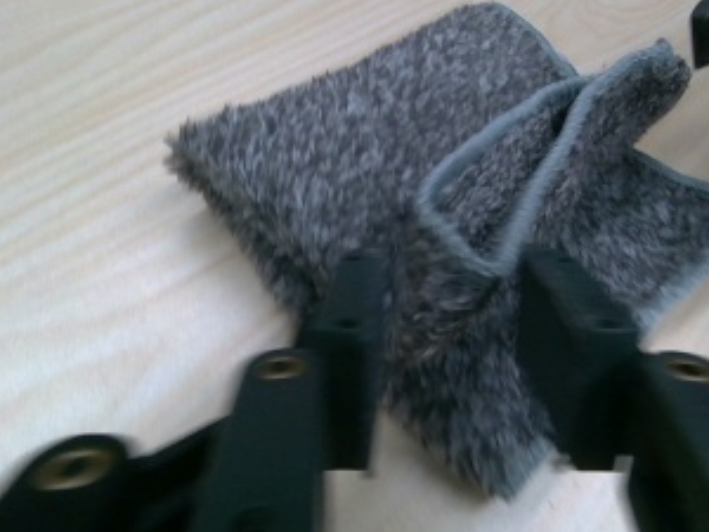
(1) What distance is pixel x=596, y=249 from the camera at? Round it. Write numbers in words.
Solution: seventeen centimetres
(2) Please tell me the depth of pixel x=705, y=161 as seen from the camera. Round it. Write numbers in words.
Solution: twenty-one centimetres
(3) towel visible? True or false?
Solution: true
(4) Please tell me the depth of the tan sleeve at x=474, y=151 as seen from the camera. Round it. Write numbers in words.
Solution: can't see any tan sleeve
